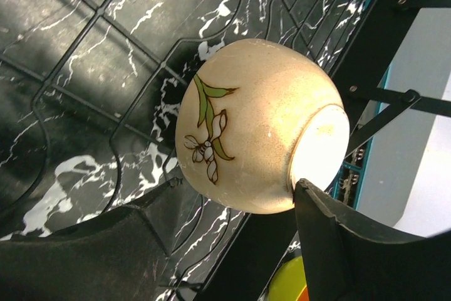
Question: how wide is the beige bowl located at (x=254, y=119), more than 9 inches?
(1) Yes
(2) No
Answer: (2) No

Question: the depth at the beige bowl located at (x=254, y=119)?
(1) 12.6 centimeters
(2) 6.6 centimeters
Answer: (1) 12.6 centimeters

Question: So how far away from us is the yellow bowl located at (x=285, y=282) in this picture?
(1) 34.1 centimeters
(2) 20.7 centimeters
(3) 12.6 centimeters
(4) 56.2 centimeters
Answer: (1) 34.1 centimeters

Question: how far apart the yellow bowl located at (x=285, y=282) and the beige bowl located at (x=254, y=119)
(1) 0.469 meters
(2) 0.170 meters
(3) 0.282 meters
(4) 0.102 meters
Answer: (3) 0.282 meters

